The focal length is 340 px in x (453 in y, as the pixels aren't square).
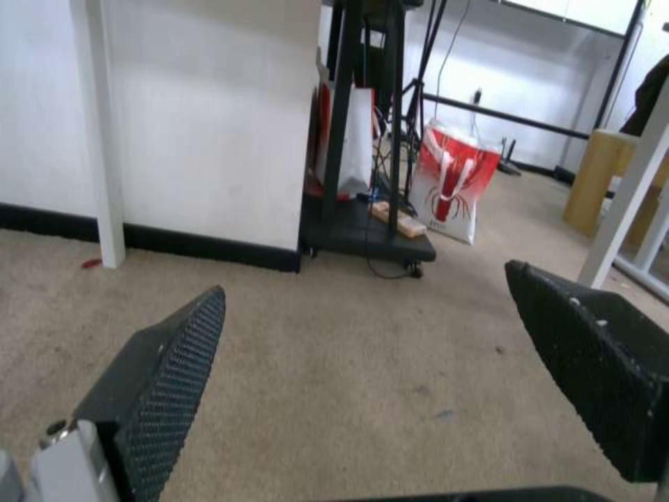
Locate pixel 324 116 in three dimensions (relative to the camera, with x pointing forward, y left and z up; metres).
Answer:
(1.028, 0.031, 0.326)

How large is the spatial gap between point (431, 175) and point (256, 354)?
0.905m

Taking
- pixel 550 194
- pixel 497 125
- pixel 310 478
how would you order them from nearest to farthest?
pixel 310 478, pixel 550 194, pixel 497 125

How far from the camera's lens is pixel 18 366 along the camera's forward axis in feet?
1.759

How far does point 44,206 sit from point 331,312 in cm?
70.9

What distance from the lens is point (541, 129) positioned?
2899 mm

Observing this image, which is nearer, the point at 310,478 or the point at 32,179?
the point at 310,478

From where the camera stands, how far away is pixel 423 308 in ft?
2.955

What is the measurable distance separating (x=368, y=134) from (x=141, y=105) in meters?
0.614

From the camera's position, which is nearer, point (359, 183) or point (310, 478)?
point (310, 478)

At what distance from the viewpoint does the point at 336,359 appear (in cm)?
68.9

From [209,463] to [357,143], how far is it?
0.767 metres

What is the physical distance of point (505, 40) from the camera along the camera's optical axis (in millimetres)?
2664

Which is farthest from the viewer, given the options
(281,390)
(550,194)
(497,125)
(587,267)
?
(497,125)

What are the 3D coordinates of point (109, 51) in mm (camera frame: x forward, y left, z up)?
(698, 472, 328)

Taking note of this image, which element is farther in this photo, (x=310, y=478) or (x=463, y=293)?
(x=463, y=293)

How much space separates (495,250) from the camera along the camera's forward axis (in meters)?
1.337

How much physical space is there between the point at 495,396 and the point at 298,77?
662 millimetres

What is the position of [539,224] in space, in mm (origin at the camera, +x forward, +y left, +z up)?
(1775, -1076, 142)

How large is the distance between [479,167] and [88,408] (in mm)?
1331

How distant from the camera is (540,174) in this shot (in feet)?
9.921

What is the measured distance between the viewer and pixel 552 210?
6.738ft

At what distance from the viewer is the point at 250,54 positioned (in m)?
0.726
